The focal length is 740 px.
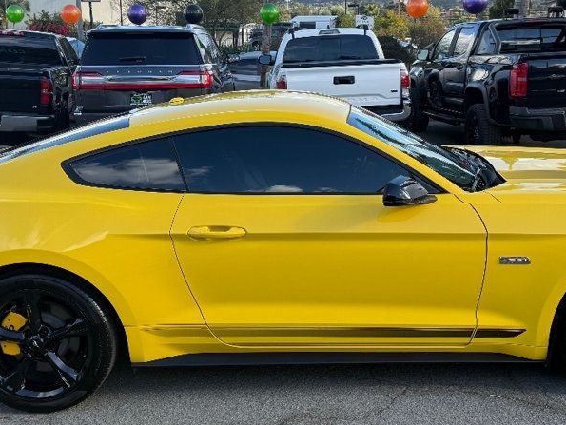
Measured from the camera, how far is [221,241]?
3448 millimetres

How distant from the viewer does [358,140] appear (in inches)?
141

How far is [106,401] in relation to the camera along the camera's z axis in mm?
3765

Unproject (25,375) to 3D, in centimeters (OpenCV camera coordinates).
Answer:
(-123, 77, 363)

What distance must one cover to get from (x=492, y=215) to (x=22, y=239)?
2178 mm

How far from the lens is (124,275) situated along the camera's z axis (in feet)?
11.4

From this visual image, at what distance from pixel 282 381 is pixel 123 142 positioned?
148 cm

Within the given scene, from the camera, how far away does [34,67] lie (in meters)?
10.5

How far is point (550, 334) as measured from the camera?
3.56 metres

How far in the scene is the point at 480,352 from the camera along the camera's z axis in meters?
3.58

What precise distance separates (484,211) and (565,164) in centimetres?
110

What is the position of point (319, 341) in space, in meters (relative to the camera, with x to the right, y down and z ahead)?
(0.17, 0.62, 3.56)

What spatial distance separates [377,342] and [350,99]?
655cm

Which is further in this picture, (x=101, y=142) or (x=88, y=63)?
(x=88, y=63)

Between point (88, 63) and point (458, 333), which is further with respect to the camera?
point (88, 63)

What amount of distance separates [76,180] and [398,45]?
21.5 m

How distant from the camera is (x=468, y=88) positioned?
9892mm

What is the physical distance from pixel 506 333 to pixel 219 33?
35.2 metres

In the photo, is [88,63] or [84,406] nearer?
[84,406]

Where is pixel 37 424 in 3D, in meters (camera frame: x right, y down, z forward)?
(-1.15, 0.99, 3.58)

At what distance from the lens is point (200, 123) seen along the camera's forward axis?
3668 mm
